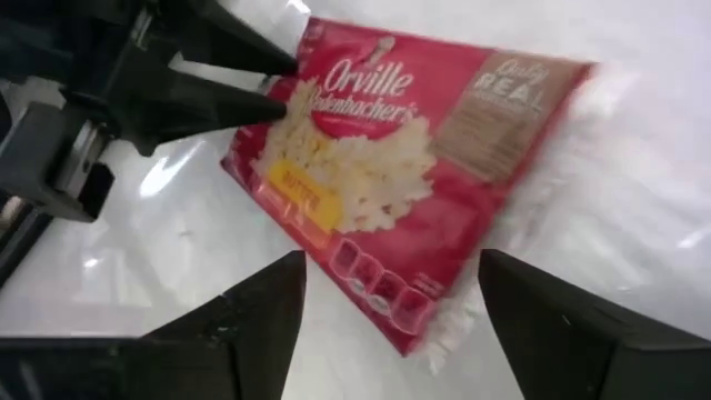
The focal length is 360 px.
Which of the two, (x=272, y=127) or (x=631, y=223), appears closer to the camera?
(x=631, y=223)

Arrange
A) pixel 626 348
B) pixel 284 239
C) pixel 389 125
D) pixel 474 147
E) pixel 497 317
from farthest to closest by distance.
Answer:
pixel 284 239, pixel 389 125, pixel 474 147, pixel 497 317, pixel 626 348

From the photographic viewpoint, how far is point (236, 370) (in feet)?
0.197

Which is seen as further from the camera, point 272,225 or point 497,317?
point 272,225

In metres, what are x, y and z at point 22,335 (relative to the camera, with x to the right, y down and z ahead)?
(-0.322, 0.128, 0.345)

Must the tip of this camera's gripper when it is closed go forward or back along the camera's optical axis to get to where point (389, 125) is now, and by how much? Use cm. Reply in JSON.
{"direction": "forward", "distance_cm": 3.4}

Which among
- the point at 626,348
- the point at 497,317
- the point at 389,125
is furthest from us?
the point at 389,125

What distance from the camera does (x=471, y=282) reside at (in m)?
0.120

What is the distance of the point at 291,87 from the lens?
0.644 ft

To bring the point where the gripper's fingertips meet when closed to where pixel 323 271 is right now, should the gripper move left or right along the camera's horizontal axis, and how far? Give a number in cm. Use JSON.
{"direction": "left", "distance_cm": 2.5}

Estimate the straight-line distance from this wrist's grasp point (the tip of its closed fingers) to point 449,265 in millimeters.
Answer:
22

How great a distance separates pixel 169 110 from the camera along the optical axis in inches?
6.96

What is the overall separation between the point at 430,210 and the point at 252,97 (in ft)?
0.378

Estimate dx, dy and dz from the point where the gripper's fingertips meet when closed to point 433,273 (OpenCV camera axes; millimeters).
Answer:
(15, 5, 11)

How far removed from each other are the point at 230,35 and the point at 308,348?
165mm

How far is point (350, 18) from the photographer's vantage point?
19.5 cm

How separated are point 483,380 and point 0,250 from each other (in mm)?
546

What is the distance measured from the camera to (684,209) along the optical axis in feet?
0.308

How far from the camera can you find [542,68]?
0.110 m

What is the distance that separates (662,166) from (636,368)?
72mm

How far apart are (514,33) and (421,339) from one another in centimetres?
11.8

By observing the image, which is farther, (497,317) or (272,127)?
(272,127)

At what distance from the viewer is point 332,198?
0.152m

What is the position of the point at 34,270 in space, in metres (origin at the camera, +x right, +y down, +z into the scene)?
(-0.341, 0.073, 0.379)

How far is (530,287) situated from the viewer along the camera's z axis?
80 millimetres

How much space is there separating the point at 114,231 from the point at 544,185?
1.024 ft

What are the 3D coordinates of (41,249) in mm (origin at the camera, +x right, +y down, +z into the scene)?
(-340, 51, 385)
